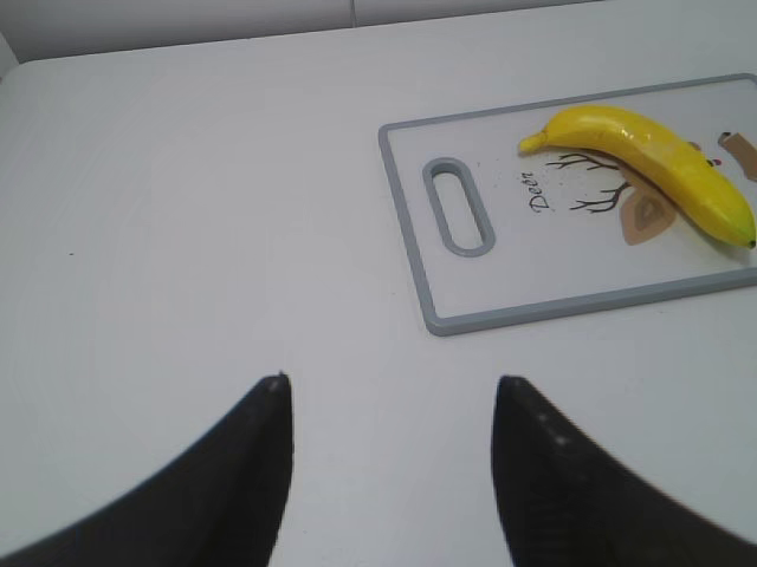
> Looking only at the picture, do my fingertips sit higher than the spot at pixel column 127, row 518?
yes
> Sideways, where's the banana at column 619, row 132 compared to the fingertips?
right by 18.4 centimeters
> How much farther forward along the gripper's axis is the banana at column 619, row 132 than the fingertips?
about 37.0 centimeters
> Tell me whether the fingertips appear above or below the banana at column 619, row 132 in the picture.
below
